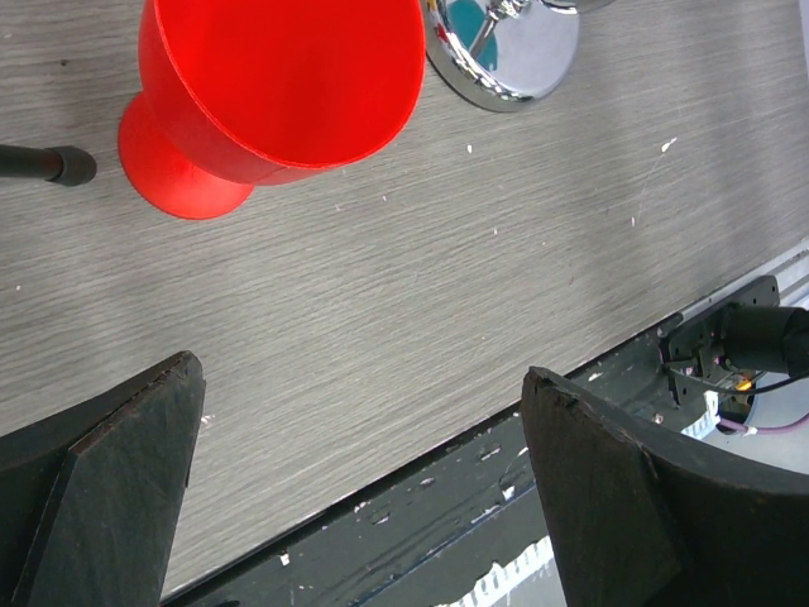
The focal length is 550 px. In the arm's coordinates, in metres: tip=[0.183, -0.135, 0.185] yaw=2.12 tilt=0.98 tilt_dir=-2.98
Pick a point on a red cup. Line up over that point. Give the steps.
Red cup: at (279, 81)
Spot straight below the gripper: (213, 339)
Error right in the picture ≈ 0.004 m
Error up in the picture ≈ 0.109 m
Picture right, in the arm's axes = (cos(yaw), sin(yaw)) = (cos(2.12), sin(2.12)) = (-0.522, 0.853)
Picture up, in the arm's axes = (-sin(yaw), cos(yaw)) = (-0.853, -0.522)
Move = error right × picture right + error up × picture up = 0.004 × (-0.522, 0.853) + 0.109 × (-0.853, -0.522) = (-0.095, -0.053) m
Goal = tip + move = (0.183, -0.135) + (-0.095, -0.053) = (0.088, -0.188) m
Distance to move = √((-0.095)² + (-0.053)²) = 0.109 m
Lined up to begin with (within 0.02 m)? 0.109 ≥ 0.02, so no
